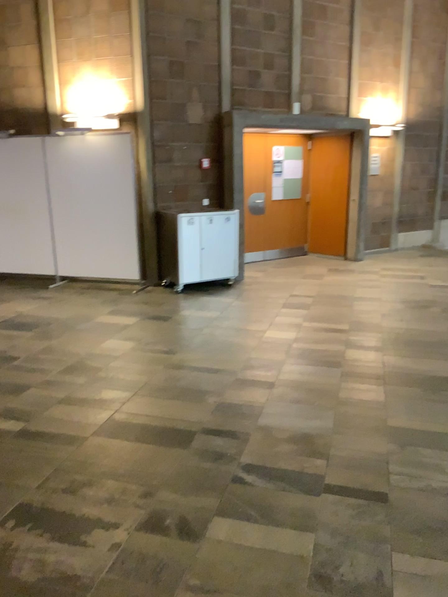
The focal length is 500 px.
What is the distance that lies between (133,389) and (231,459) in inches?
44.5

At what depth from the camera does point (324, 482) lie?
246 centimetres

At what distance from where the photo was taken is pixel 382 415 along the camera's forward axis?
3.13 m

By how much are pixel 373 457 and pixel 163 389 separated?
5.00ft

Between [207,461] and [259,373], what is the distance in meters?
1.25

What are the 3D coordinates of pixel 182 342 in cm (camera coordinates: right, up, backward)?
(-39, -42, -449)

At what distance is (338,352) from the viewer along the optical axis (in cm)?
422

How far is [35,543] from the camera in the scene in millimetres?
2088

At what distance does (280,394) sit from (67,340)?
7.12 ft

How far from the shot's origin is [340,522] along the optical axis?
2180mm

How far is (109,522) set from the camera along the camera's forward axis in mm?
2205

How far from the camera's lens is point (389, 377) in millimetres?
3691

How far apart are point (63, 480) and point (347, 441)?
1550 mm

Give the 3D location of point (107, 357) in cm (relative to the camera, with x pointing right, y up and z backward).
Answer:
(-98, -50, -418)

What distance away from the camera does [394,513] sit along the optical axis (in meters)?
2.23

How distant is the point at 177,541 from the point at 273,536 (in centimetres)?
40

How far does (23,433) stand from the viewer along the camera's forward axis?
2953 millimetres

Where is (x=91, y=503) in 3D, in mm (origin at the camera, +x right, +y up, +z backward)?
(-625, -967, -2328)
